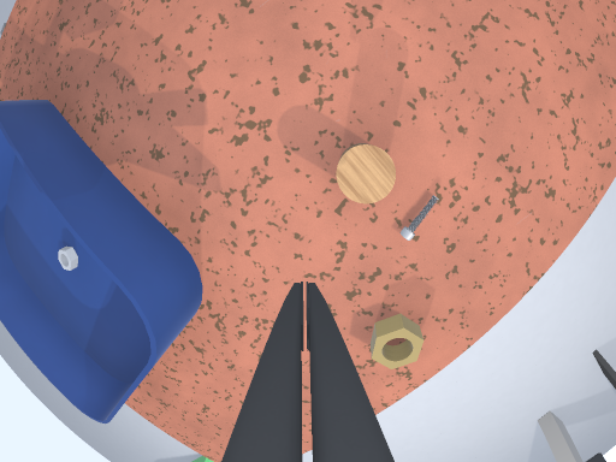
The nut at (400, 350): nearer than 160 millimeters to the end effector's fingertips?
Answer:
Yes.
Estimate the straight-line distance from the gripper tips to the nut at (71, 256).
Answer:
Roughly 22.6 centimeters.
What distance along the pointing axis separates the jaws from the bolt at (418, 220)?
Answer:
Roughly 5.2 centimeters.
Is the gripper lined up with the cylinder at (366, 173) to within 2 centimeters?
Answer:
No.
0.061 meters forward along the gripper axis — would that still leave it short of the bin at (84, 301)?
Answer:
Yes.
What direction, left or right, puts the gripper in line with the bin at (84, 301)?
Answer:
Left.
